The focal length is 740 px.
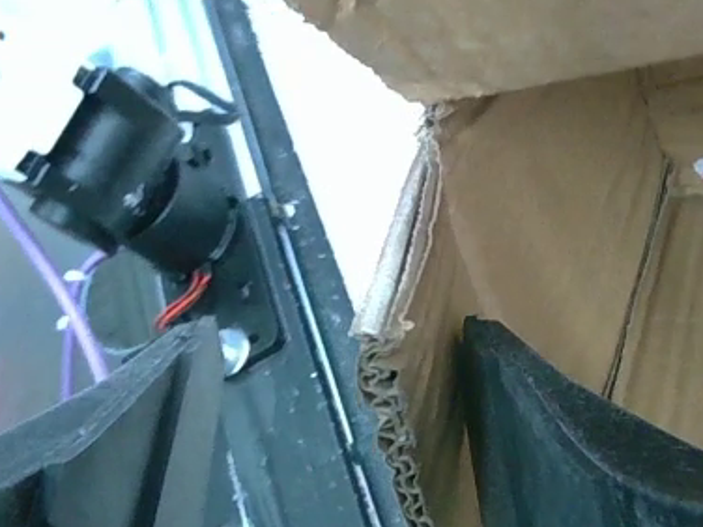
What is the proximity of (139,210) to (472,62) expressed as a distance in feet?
0.93

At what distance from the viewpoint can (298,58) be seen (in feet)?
1.69

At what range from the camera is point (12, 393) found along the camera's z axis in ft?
1.70

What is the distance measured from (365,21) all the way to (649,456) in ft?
0.26

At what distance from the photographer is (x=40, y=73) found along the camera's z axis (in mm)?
328

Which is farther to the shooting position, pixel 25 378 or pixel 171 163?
pixel 25 378

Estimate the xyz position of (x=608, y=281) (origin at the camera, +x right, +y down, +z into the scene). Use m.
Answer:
(0.079, 0.005, 0.223)

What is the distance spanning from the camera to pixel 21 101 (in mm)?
324

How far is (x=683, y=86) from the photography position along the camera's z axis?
24.4cm

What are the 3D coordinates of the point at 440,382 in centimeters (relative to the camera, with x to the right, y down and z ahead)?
(1.7, 2.2, 13.7)

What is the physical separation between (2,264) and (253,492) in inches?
12.52

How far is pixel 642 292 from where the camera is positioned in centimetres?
24.5

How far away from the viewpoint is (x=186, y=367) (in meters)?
0.13

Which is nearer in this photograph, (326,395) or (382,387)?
(382,387)

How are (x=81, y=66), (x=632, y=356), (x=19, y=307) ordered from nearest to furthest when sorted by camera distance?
(x=632, y=356) < (x=81, y=66) < (x=19, y=307)

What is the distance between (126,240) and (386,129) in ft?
0.55

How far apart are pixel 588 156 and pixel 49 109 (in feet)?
0.80

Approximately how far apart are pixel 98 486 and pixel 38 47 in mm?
285

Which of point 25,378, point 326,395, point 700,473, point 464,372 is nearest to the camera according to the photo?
point 700,473

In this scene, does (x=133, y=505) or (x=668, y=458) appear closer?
(x=668, y=458)

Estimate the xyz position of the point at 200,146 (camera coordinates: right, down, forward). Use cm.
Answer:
(-10.4, -8.1, 51.0)

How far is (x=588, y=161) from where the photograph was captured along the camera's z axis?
0.700ft

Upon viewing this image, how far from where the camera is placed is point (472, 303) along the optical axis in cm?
15.8
